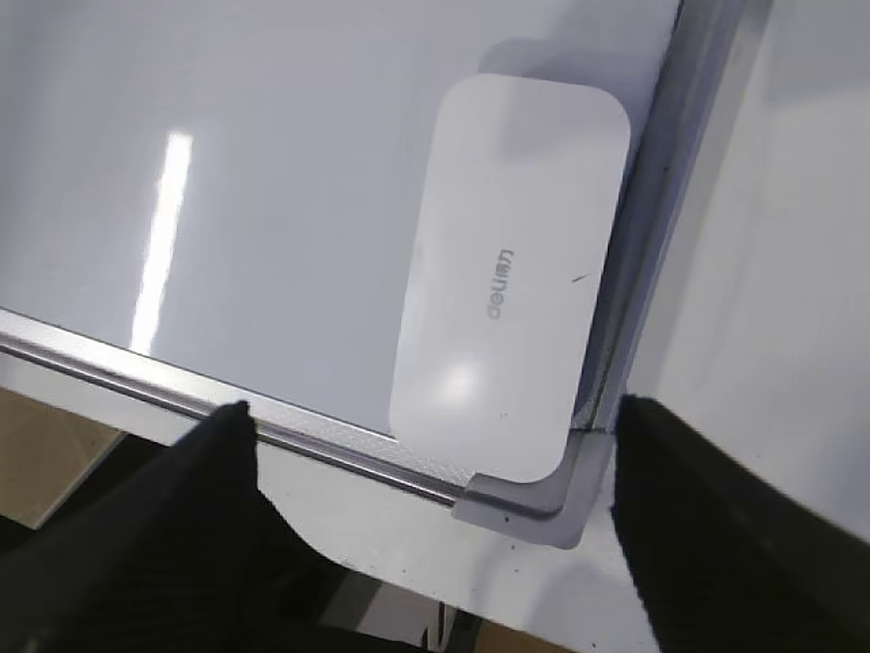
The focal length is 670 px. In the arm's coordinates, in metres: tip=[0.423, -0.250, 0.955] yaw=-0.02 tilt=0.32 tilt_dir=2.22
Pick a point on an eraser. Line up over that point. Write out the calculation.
Eraser: pixel (510, 279)
Where the gripper would land: (489, 324)
Offset right in the image ≈ 0.007 m
Offset up in the image ≈ 0.015 m
Image right, in the arm's axes = (cos(yaw), sin(yaw)) = (cos(-0.02), sin(-0.02)) = (1.000, -0.020)
Image up, in the arm's axes = (-sin(yaw), cos(yaw)) = (0.020, 1.000)
Move = offset right × image right + offset up × image up = 0.007 × (1.000, -0.020) + 0.015 × (0.020, 1.000) = (0.007, 0.015) m
Target = tip + move = (0.423, -0.250) + (0.007, 0.015) = (0.430, -0.235) m
Distance to move = √(0.007² + 0.015²) = 0.017 m
Lined up before the move (within 0.02 m)? 0.017 < 0.02, so yes
